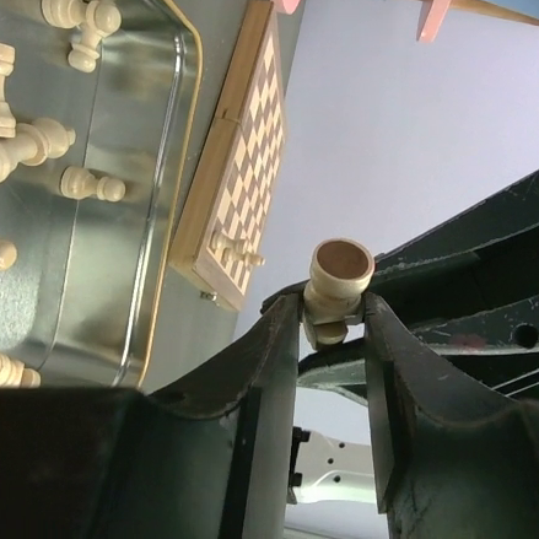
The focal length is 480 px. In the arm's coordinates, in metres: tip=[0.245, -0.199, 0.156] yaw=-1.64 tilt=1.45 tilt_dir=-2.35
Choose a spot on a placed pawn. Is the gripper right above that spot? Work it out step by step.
Placed pawn: at (79, 183)
Where the gripper would land: left of the picture
Error right in the picture ≈ 0.028 m
Error up in the picture ≈ -0.077 m
Picture right, in the arm's axes = (cos(yaw), sin(yaw)) = (cos(-1.64), sin(-1.64)) = (-0.069, -0.998)
Picture up, in the arm's axes = (-sin(yaw), cos(yaw)) = (0.998, -0.069)
Move = error right × picture right + error up × picture up = 0.028 × (-0.069, -0.998) + (-0.077) × (0.998, -0.069) = (-0.079, -0.023) m
New position = tip + move = (0.245, -0.199) + (-0.079, -0.023) = (0.166, -0.222) m
Length of the move = √((-0.079)² + (-0.023)²) = 0.082 m
Lined up (within 0.02 m)? 0.082 ≥ 0.02, so no
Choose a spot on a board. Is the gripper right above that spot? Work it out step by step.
Board: at (228, 200)
Where the gripper would land: left of the picture
Error right in the picture ≈ 0.047 m
Error up in the picture ≈ -0.328 m
Picture right, in the arm's axes = (cos(yaw), sin(yaw)) = (cos(-1.64), sin(-1.64)) = (-0.069, -0.998)
Picture up, in the arm's axes = (-sin(yaw), cos(yaw)) = (0.998, -0.069)
Move = error right × picture right + error up × picture up = 0.047 × (-0.069, -0.998) + (-0.328) × (0.998, -0.069) = (-0.331, -0.024) m
New position = tip + move = (0.245, -0.199) + (-0.331, -0.024) = (-0.086, -0.223) m
Length of the move = √((-0.331)² + (-0.024)²) = 0.332 m
Lined up (within 0.02 m)? 0.332 ≥ 0.02, so no
